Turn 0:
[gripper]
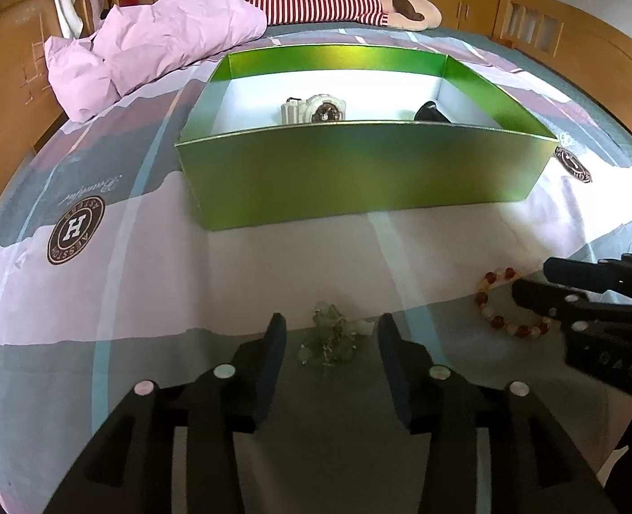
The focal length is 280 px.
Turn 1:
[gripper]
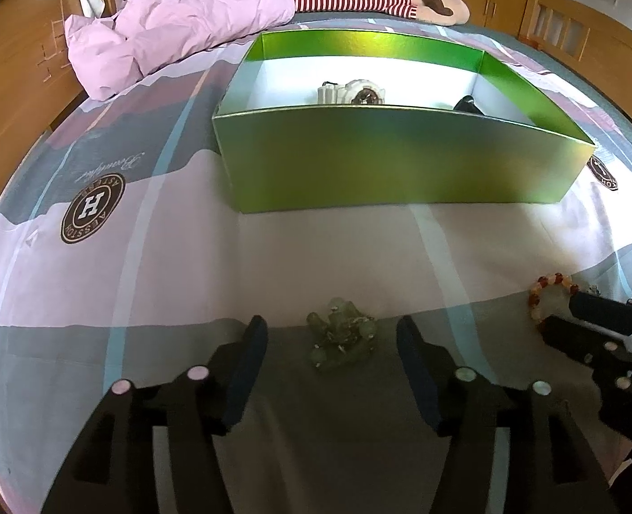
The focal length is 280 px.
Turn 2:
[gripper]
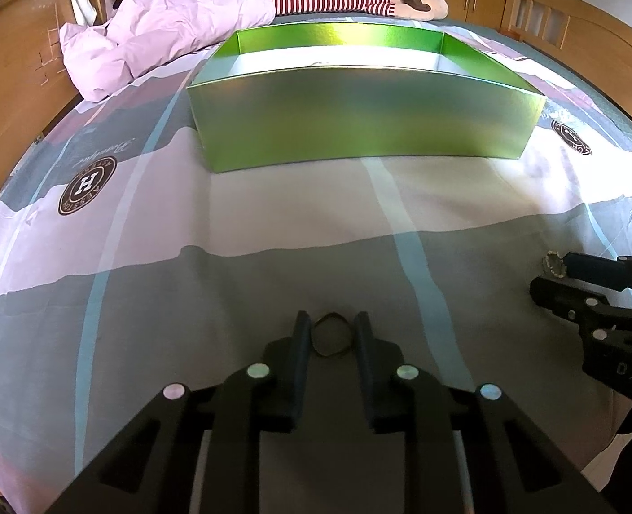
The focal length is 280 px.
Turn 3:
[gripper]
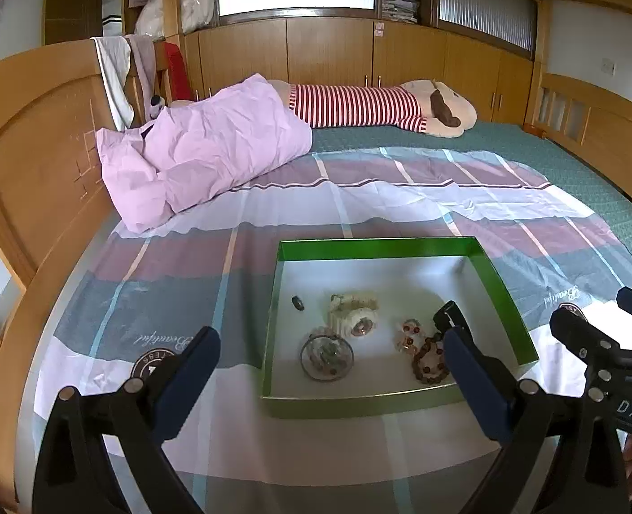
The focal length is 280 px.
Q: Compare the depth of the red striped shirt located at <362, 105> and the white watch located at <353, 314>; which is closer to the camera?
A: The white watch
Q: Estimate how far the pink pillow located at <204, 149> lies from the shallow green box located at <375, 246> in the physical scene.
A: About 44.5 cm
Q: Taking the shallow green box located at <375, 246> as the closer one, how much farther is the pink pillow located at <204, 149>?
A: About 19.4 cm
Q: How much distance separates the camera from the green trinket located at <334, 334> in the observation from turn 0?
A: About 14.1 cm
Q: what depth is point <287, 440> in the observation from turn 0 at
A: About 11.1 cm
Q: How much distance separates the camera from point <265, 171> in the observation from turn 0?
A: About 15.0 cm
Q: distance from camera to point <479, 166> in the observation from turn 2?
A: About 19.3 cm
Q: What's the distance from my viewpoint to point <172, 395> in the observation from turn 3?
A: About 7.2 cm
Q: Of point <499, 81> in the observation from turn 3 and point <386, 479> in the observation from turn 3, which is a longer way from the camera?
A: Point <499, 81> in the observation from turn 3
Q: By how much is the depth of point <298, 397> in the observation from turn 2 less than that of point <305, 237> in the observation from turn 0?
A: 10.9 cm
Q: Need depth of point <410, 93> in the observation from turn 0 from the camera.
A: About 29.9 cm
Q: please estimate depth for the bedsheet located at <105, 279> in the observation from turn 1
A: About 15.1 cm
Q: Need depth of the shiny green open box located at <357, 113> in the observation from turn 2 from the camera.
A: About 16.3 cm
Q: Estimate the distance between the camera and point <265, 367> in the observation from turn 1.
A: About 12.4 cm
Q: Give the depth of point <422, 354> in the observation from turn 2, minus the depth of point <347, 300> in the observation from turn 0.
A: -3.8 cm
